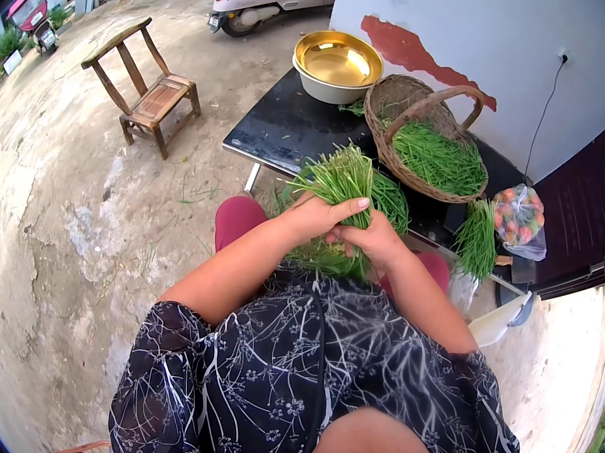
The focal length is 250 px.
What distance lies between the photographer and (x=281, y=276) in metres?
0.404

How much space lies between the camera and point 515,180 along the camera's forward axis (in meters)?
0.969

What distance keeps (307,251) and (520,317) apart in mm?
1359

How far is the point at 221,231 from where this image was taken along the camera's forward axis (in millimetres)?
588

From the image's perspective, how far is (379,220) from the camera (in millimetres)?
352

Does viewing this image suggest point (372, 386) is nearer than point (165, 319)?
Yes

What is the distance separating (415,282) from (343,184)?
174 mm

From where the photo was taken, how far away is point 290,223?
0.316m

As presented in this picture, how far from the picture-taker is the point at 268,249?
1.019 feet

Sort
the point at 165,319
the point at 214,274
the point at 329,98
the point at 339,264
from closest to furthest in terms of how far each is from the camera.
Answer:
1. the point at 165,319
2. the point at 214,274
3. the point at 339,264
4. the point at 329,98

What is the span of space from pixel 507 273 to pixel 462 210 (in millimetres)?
359

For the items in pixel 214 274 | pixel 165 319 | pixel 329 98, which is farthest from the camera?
pixel 329 98

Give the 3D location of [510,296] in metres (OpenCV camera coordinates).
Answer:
(1.158, 0.398, 0.972)

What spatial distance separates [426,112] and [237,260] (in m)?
0.801

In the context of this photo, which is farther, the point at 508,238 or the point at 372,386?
the point at 508,238

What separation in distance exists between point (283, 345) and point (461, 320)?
0.269 m

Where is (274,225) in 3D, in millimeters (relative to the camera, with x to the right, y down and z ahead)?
(-37, -1, 317)

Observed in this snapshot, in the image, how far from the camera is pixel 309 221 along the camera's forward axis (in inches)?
12.52

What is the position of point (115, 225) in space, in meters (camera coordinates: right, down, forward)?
(-0.971, -0.003, 1.014)

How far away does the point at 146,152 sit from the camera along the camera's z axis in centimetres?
113.6

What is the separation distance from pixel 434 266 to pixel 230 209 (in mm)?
567

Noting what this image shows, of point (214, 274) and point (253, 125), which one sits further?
point (253, 125)

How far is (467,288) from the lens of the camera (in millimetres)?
873
